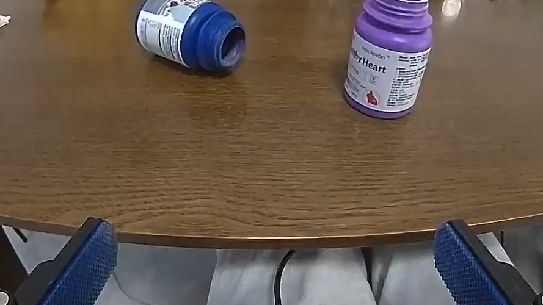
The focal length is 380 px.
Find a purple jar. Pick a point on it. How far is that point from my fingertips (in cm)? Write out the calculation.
Where the fingertips would meet: pixel (273, 212), depth ≈ 13.1 cm
Purple jar: pixel (393, 36), depth ≈ 25.7 cm
Forward = object depth - fingertip depth = 25.7 - 13.1 = 12.6 cm
Right of the fingertips ≈ 8.6 cm
Down from the fingertips ≈ -9.0 cm
Distance = sqrt(forward^2 + right^2 + down^2) = sqrt(12.6^2 + 8.6^2 + (-9.0)^2) = 17.7 cm
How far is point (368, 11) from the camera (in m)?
0.27
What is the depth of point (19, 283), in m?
0.45
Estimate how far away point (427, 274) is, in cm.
29.9
